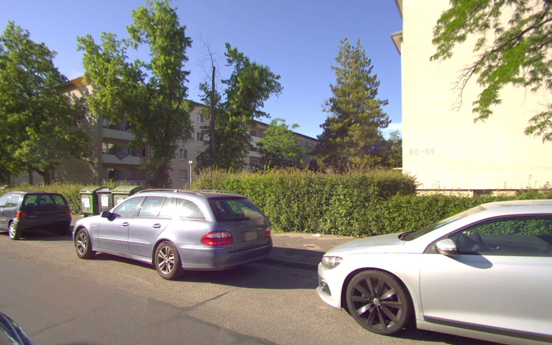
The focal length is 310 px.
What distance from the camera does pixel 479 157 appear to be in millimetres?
15554

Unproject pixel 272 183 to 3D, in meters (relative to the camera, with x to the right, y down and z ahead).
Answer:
(-0.13, 0.33, 9.73)

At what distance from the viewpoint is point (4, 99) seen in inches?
1034

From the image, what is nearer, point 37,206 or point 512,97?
point 37,206

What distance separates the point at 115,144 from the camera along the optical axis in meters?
36.2

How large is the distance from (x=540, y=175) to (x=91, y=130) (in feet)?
122

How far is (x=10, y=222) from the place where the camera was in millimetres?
9351

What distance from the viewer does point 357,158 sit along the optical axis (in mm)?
26443

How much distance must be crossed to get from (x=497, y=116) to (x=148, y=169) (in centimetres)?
2549

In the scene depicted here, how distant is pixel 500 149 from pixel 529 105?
2180 millimetres

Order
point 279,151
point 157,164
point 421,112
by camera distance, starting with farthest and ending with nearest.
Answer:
point 279,151
point 157,164
point 421,112

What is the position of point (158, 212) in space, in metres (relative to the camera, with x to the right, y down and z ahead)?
(-2.07, 0.69, 5.40)

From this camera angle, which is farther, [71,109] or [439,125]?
[71,109]

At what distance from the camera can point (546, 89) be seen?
14.4 meters

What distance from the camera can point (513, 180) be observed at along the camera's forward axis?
48.8 ft

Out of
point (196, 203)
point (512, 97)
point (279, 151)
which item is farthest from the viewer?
point (279, 151)

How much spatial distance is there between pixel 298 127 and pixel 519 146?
1038 inches

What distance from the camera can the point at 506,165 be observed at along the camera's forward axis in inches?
592

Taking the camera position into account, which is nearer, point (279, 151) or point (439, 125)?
point (439, 125)

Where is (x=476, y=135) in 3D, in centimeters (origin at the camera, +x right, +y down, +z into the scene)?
(975, -176, 1563)

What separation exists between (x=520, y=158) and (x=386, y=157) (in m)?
14.7

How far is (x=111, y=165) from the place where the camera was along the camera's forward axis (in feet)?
117

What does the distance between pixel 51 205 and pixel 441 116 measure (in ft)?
57.4
